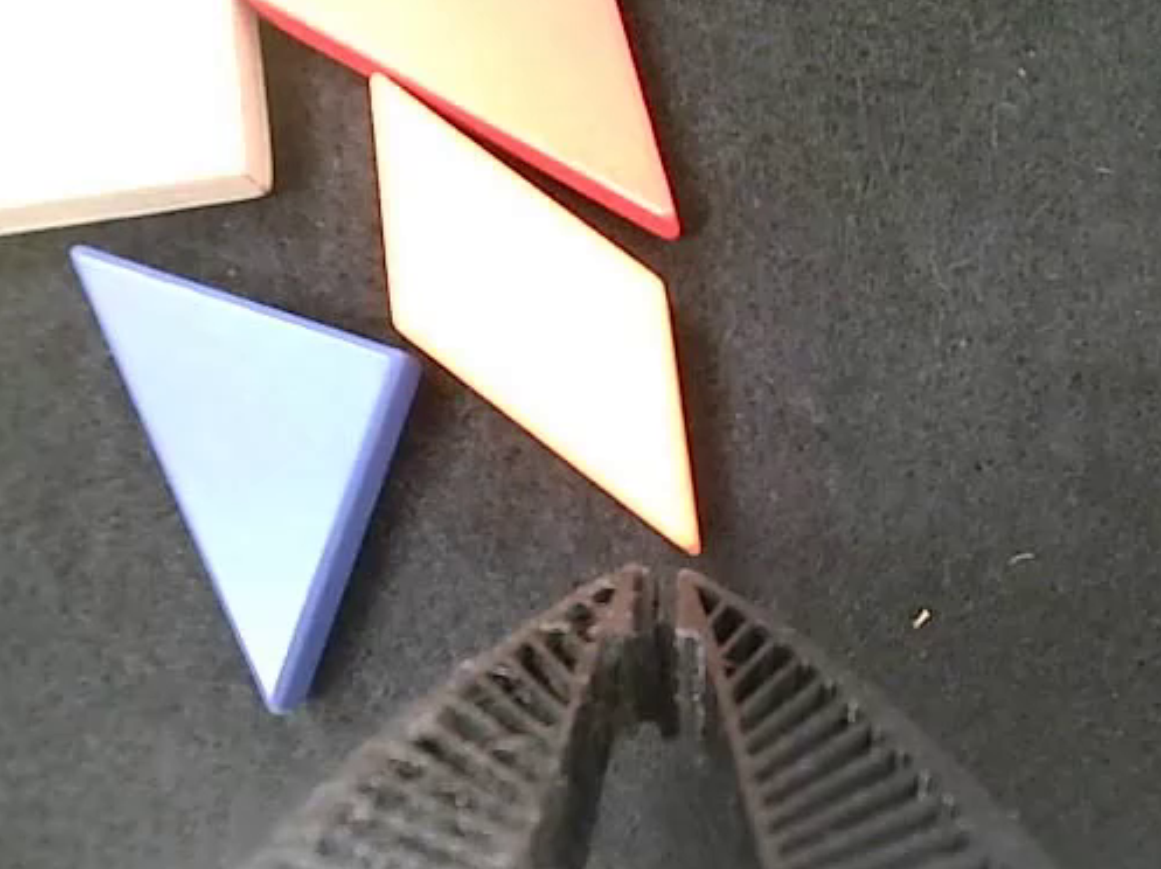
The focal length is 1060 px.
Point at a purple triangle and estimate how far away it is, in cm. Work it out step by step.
Pixel: (258, 433)
Edge pixels: (168, 485), (414, 377)
Size in pixels = sqrt((414 - 168)^2 + (485 - 377)^2) = 269 px
True size: about 3.3 cm
Distance = focal length * true size / size in pixels = 1060 * 3.3 / 269 = 13.0 cm
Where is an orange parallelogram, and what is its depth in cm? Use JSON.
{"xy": [543, 309], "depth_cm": 13.1}
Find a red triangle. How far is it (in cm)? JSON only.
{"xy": [468, 29], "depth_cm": 14.1}
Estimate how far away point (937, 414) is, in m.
0.136
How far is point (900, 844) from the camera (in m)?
0.085
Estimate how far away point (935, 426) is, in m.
0.136
